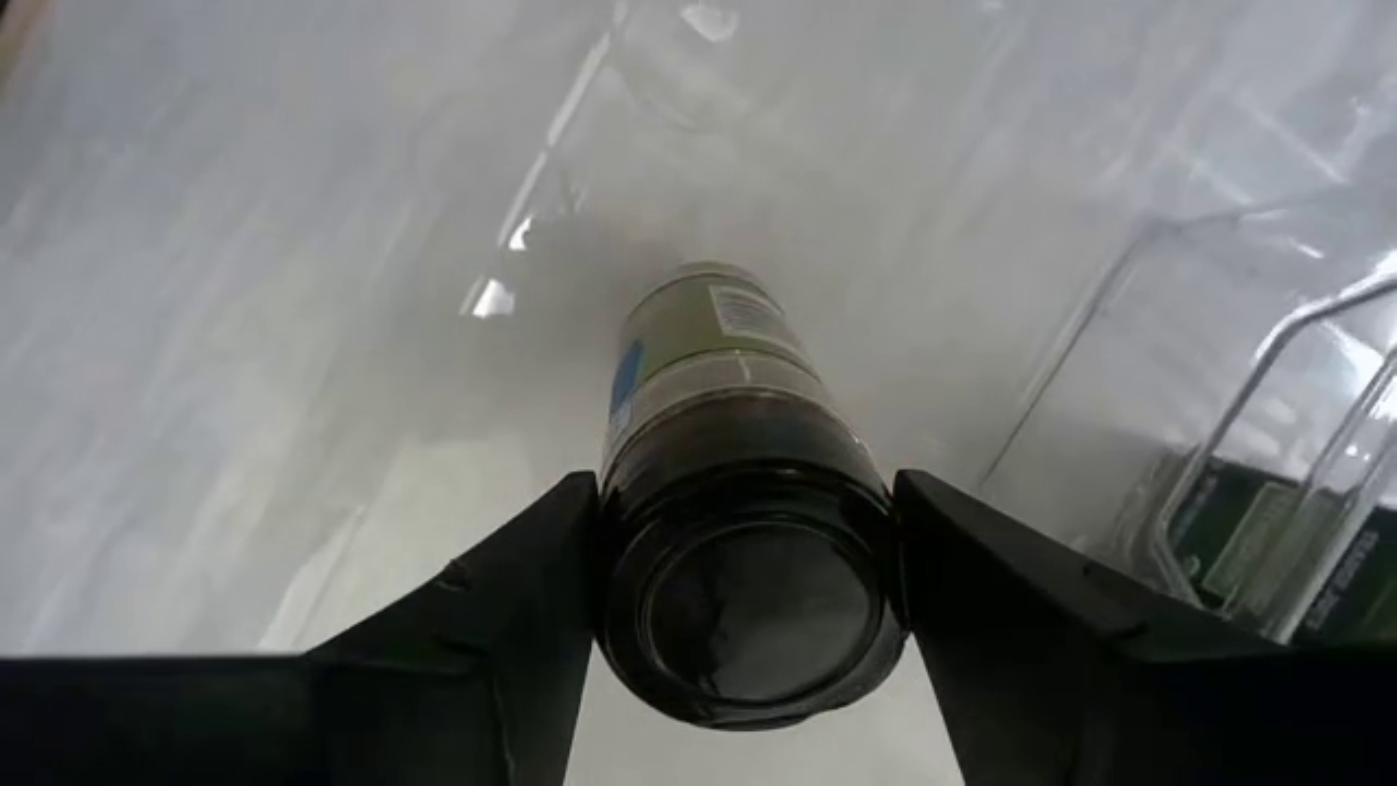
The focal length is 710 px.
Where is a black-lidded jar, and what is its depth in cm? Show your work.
Position in the image: (749, 570)
Edge pixels: (603, 495), (887, 495)
Size in pixels = 887 - 603 = 284 px
Physical size ~ 3.9 cm
Depth = focal length * physical size / size in pixels = 710 * 3.9 / 284 = 9.8 cm
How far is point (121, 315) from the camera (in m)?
0.18
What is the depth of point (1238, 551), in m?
0.20
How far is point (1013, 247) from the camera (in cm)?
21.5
